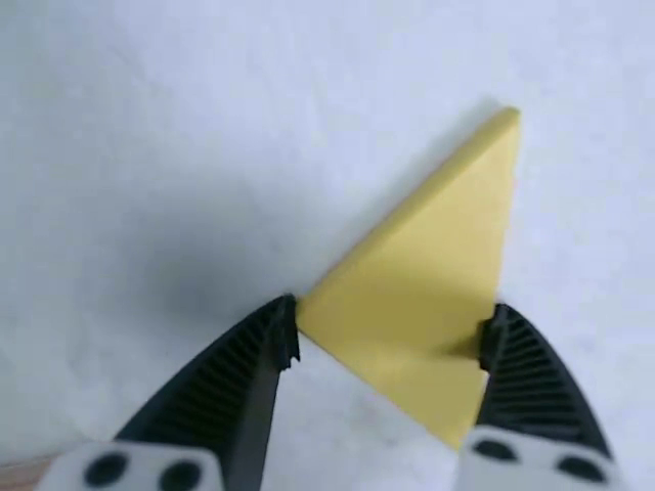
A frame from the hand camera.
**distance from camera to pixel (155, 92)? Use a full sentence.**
Pixel (155, 92) sits 3.8 inches from the camera.

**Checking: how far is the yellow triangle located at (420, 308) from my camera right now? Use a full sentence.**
Seen from the camera, the yellow triangle located at (420, 308) lies at a depth of 4.6 inches.

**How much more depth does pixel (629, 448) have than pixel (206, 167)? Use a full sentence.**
Along the optical axis, pixel (629, 448) is offset behind pixel (206, 167) by 1.3 inches.

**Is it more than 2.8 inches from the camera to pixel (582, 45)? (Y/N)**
Y

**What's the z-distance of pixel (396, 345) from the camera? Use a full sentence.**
From where the picture was taken, pixel (396, 345) is about 4.9 inches away.

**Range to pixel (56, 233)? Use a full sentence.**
The depth at pixel (56, 233) is 4.4 inches.

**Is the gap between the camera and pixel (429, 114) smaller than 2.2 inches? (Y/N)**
N

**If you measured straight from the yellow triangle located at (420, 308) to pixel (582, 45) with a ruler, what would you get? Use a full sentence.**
Measured point to point, the yellow triangle located at (420, 308) and pixel (582, 45) are 2.7 inches apart.

